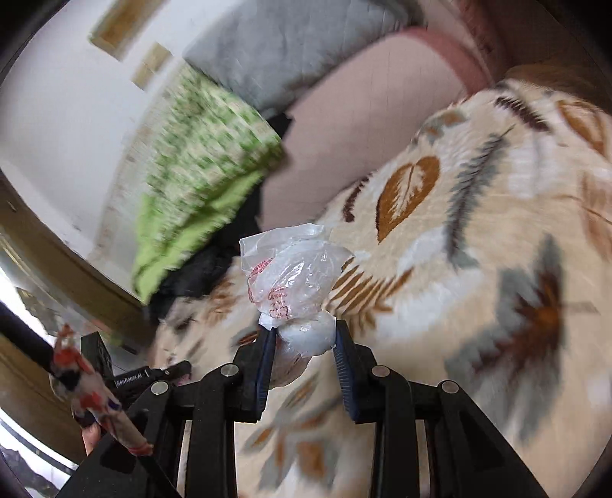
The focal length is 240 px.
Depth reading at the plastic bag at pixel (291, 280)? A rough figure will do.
approximately 11 centimeters

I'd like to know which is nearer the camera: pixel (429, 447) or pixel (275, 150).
pixel (429, 447)

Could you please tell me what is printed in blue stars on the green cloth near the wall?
It has a green and white pattern, not blue stars.

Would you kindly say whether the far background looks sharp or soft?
Somewhat soft and blurry.

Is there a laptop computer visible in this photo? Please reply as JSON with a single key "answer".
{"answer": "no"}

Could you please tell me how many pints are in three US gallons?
24 pints

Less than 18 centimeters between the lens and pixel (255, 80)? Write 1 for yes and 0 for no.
0

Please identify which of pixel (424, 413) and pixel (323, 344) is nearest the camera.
pixel (424, 413)

